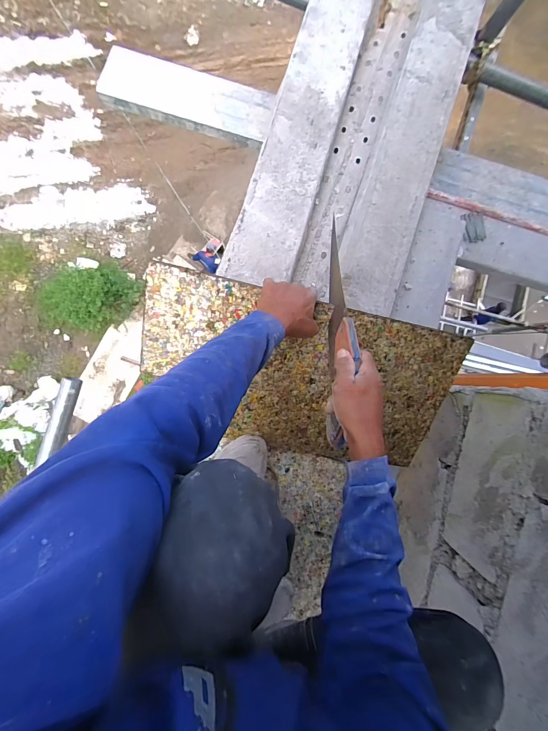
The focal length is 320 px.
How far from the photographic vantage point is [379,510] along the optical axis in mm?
352

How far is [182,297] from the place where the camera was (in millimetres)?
528

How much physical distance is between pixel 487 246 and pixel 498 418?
50.4cm

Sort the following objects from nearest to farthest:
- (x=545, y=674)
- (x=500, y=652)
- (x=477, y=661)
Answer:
(x=477, y=661)
(x=545, y=674)
(x=500, y=652)

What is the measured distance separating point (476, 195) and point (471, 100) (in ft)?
1.081

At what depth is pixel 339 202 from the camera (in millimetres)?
784

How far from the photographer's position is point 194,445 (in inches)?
12.26

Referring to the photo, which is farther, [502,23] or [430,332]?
[502,23]

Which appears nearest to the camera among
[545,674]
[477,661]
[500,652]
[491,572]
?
[477,661]

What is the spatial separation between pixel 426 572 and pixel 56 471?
1008 mm

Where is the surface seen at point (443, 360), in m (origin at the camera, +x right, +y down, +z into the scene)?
(0.327, -0.011, 0.605)

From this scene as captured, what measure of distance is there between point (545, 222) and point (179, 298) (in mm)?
1087

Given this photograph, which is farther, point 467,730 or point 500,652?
point 500,652

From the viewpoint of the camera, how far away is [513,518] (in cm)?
64.7

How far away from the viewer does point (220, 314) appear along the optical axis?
0.541 meters

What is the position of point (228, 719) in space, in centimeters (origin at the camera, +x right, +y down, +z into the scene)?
(-2.8, 21.7, 19.6)

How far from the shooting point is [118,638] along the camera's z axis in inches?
6.45

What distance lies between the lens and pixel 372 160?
762 millimetres

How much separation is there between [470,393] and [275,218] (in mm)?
717

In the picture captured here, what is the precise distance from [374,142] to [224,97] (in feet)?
1.499

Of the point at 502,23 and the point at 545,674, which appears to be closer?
the point at 545,674

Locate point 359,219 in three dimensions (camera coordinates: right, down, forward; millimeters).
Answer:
(203, -346, 745)

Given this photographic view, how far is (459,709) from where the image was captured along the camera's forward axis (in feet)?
1.241
